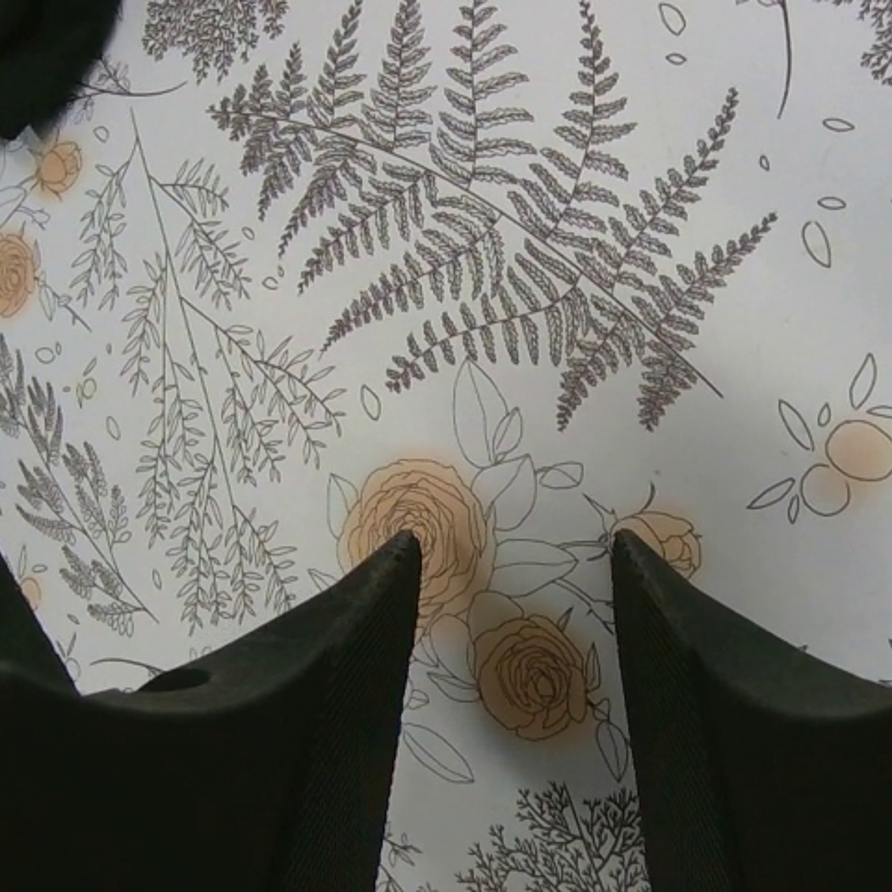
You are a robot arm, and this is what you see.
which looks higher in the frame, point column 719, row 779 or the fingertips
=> the fingertips
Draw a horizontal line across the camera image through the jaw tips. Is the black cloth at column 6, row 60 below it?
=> no
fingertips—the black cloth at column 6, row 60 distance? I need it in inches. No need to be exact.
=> 9
